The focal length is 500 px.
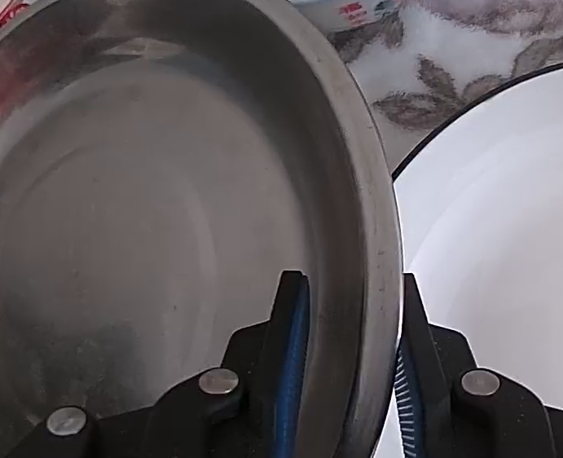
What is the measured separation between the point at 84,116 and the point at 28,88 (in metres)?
0.04

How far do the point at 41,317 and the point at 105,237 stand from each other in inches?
1.72

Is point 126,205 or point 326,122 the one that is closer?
point 326,122

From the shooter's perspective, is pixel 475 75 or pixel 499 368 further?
pixel 475 75

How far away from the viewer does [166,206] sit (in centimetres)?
16.7

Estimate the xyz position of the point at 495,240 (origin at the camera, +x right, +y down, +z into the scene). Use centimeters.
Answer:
(6.7, 0.5, 14.9)

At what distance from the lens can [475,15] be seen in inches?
6.66

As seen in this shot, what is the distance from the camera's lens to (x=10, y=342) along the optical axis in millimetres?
180

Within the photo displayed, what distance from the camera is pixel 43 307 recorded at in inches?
7.00

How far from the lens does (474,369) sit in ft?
0.27

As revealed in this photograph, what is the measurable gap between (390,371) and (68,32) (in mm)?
176

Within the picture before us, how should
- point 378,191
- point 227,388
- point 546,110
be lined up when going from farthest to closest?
point 546,110
point 378,191
point 227,388

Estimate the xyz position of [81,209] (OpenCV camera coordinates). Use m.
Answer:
(-0.077, -0.006, 0.181)

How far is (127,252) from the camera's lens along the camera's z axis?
0.17m

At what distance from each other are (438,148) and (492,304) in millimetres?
53

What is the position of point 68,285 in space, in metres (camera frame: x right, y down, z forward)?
(-0.080, 0.023, 0.175)

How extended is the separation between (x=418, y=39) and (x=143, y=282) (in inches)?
5.27

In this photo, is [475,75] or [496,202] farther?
[475,75]

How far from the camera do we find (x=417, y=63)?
0.17 meters

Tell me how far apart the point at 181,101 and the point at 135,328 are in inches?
3.15

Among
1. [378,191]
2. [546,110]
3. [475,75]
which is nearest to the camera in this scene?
[378,191]

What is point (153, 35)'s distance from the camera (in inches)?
6.80

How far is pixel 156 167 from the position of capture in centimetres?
17.2
